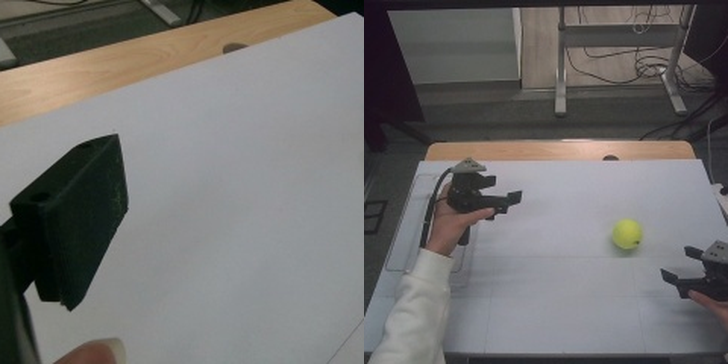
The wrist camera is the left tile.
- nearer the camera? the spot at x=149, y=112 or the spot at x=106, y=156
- The spot at x=106, y=156
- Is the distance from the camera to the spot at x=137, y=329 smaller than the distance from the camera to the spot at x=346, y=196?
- Yes
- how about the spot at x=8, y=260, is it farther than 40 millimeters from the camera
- Yes
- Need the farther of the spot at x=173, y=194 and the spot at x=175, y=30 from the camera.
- The spot at x=175, y=30
